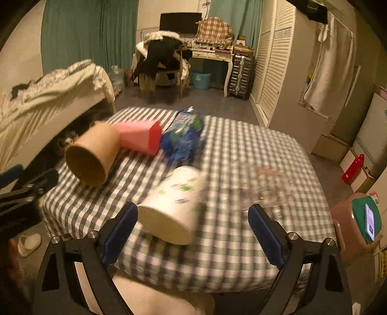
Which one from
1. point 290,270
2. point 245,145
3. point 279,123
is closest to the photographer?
point 290,270

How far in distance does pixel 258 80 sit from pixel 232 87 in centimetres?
42.7

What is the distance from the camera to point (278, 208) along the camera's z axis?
0.718 feet

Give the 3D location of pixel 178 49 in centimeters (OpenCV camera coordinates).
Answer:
(-17.1, -132.1, 137.4)

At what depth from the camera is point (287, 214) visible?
0.688 ft

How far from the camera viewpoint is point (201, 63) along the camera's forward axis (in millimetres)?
2220

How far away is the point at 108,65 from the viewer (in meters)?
2.495

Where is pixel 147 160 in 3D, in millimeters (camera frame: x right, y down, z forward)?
(-89, -5, 278)

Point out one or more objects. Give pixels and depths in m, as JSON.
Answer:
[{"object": "white cup", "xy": [174, 208], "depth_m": 0.138}]

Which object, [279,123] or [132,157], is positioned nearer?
[132,157]

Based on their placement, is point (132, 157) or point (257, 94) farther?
point (257, 94)

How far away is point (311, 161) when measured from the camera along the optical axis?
46.60 inches

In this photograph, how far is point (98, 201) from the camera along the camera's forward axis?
0.198 m

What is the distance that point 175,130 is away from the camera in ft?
0.787

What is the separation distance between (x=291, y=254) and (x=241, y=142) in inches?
12.55

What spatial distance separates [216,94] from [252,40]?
1224 millimetres

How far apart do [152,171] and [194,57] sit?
2657 mm

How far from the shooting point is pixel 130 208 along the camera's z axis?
94 millimetres
